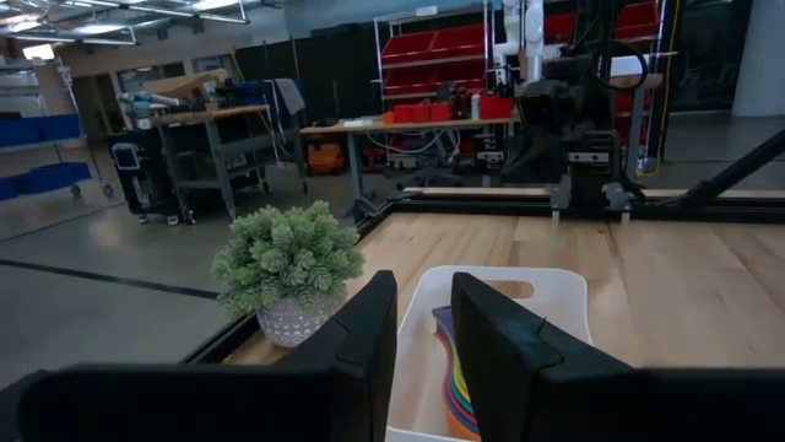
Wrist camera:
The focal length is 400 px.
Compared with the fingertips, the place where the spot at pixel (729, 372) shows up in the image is lower.
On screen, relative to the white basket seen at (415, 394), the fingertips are higher.
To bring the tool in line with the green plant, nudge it left.
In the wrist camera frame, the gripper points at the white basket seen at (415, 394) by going down.
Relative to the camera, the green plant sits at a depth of 360 mm.
